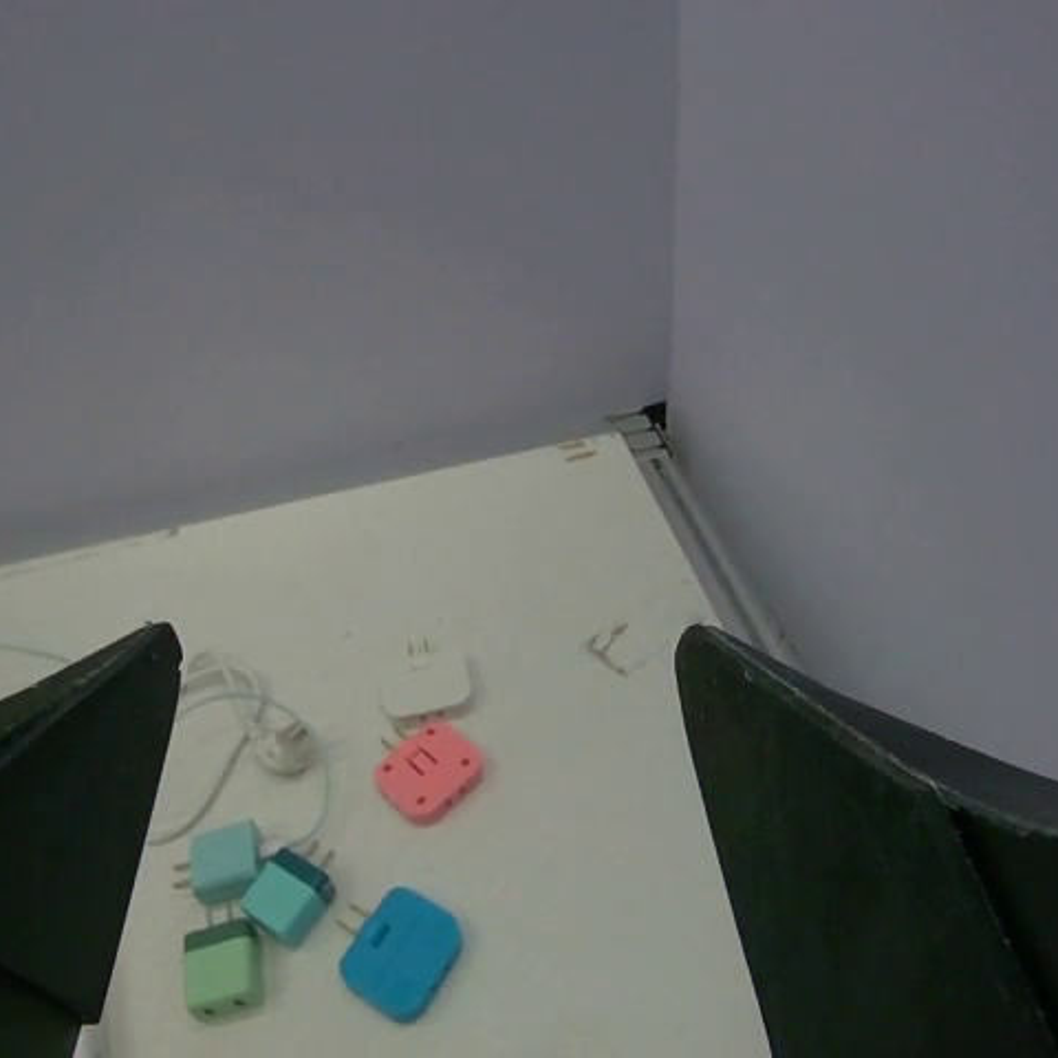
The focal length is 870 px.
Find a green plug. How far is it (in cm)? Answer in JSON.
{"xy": [223, 979], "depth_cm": 49.5}
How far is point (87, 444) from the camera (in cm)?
80.4
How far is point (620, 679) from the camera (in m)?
0.63
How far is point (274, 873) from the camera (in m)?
0.54
